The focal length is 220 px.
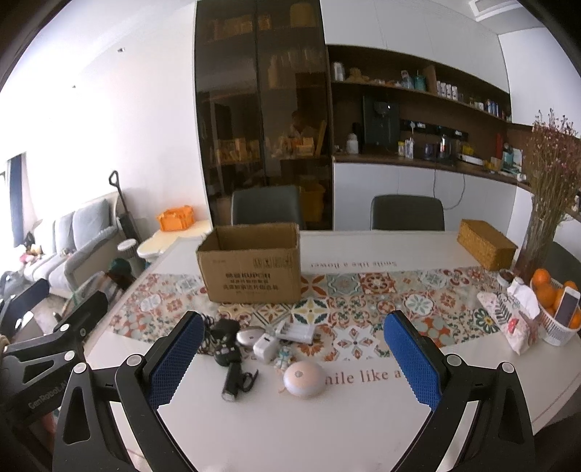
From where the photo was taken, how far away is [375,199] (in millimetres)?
870

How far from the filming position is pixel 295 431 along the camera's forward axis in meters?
0.26

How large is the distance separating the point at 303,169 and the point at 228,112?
0.62m

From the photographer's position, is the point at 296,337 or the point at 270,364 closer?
the point at 270,364

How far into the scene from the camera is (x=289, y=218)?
1.19 m

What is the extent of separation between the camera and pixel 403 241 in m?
0.78

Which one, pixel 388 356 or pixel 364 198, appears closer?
pixel 388 356

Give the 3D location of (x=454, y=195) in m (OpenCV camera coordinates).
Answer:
(1.042, -0.354, 1.147)

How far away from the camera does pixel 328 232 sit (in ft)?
2.90

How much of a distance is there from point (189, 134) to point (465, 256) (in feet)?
6.57

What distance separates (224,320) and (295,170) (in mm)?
1158

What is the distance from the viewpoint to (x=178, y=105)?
55.62 inches

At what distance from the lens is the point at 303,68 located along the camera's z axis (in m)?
1.02

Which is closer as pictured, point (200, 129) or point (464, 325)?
point (464, 325)

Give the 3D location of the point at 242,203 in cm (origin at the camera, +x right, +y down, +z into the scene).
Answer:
(-27.7, -25.0, 117.5)

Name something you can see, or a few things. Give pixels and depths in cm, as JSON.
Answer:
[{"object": "counter", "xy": [363, 428], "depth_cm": 25.3}, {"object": "open cardboard box", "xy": [251, 265], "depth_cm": 47.3}]

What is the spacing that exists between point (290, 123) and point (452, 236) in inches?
43.22

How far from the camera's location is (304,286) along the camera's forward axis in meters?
0.59
